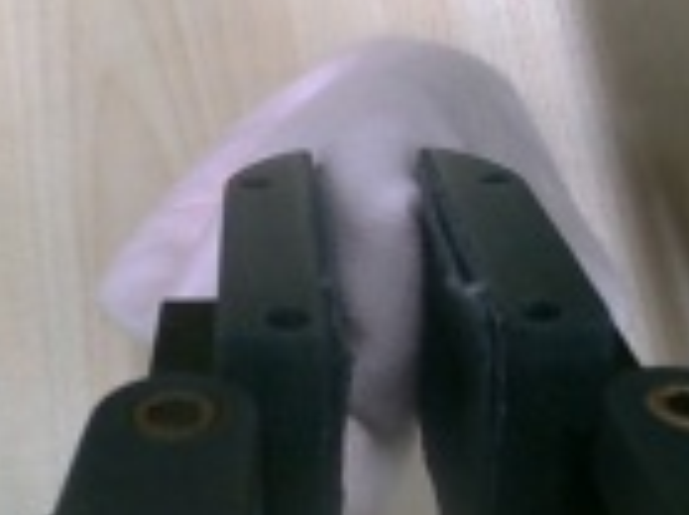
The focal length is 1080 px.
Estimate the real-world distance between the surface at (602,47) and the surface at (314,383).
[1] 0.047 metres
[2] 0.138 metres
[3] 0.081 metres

[2]

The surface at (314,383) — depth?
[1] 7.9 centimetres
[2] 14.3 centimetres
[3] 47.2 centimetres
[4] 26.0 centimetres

[1]

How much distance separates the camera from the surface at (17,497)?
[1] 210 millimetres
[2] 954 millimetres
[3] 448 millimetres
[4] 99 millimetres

[1]

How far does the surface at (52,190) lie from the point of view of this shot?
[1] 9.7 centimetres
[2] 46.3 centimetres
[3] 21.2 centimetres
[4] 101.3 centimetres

[3]

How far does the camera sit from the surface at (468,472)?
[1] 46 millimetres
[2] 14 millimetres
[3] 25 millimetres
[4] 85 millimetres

[4]

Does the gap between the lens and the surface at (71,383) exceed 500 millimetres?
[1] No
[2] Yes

[1]

